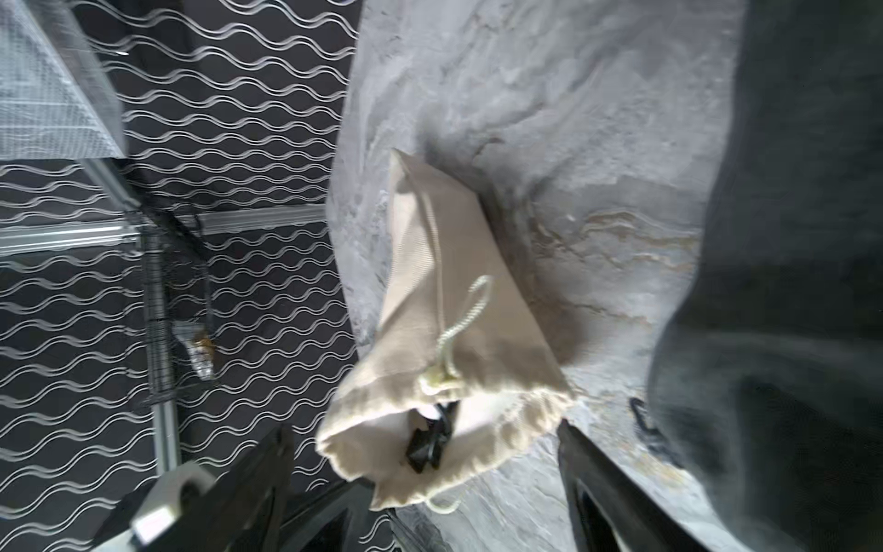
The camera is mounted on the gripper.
Input: With respect to the gripper, is the bag at [461, 346] located on the left or on the right?
(A) right
(B) left
Output: A
Input: What is the projected distance from the fingertips to the bag at [461, 346] along the approach direction?
(A) 36 millimeters
(B) 151 millimeters
(C) 73 millimeters
Output: C
